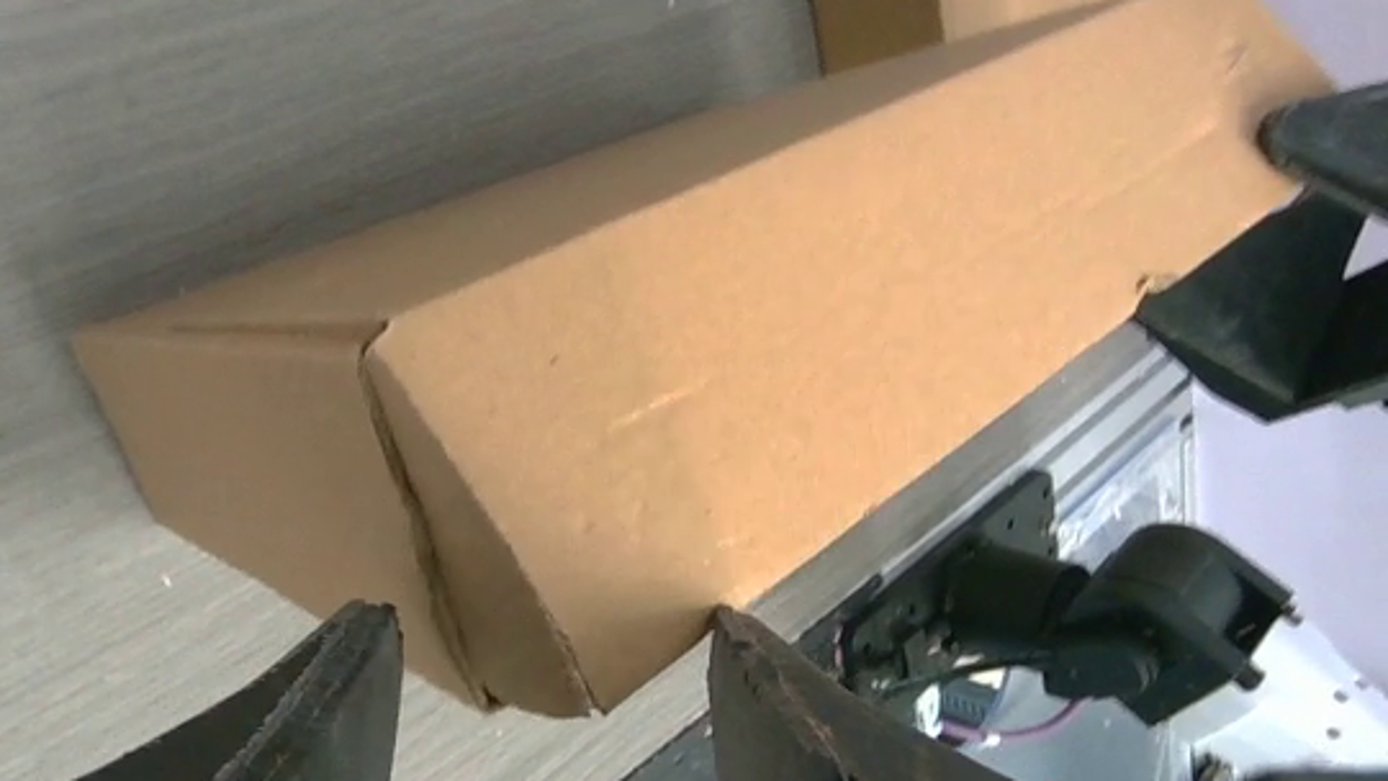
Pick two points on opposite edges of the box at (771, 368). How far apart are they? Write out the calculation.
Actual size ≈ 26.8 cm
Edge pixels: (229, 559), (1289, 188)
Size in pixels = √((1289 - 229)² + (559 - 188)²) = 1123 px
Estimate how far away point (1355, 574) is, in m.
0.707
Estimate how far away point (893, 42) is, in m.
0.408
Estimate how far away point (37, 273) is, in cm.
26.7
